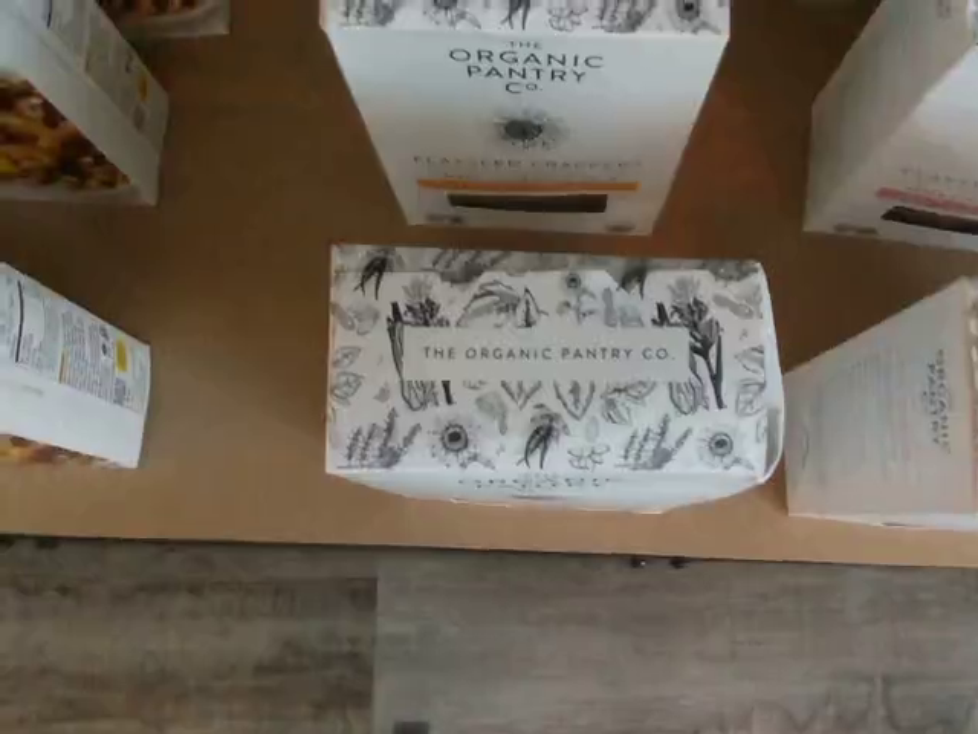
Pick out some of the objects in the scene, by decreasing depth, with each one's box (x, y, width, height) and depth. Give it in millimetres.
- white food box: [0, 0, 168, 203]; 372 mm
- white food box: [0, 265, 151, 203]; 360 mm
- white food box: [805, 0, 173, 248]; 334 mm
- white food box: [321, 0, 408, 234]; 323 mm
- white food box: [785, 280, 193, 249]; 312 mm
- white patterned cracker box: [327, 245, 455, 266]; 247 mm

